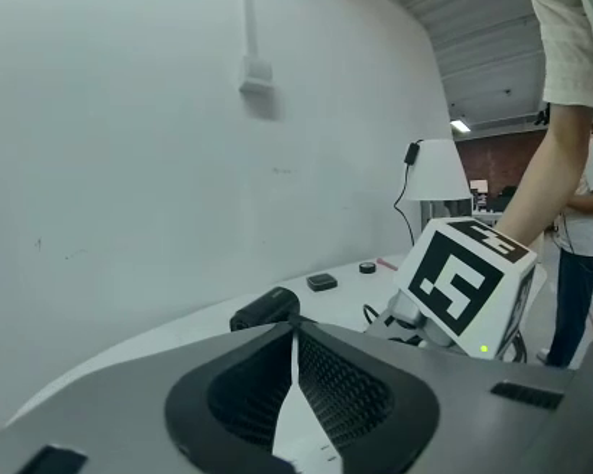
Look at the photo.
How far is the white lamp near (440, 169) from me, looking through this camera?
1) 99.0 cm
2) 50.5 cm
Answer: 2) 50.5 cm
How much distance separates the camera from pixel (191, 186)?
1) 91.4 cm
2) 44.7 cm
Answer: 2) 44.7 cm
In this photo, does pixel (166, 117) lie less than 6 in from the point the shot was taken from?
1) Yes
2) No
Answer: 2) No
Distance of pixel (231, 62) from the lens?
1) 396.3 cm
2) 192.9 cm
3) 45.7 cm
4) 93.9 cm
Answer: 3) 45.7 cm
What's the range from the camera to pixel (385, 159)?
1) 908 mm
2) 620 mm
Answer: 1) 908 mm
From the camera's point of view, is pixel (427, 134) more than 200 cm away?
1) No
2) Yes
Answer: 1) No
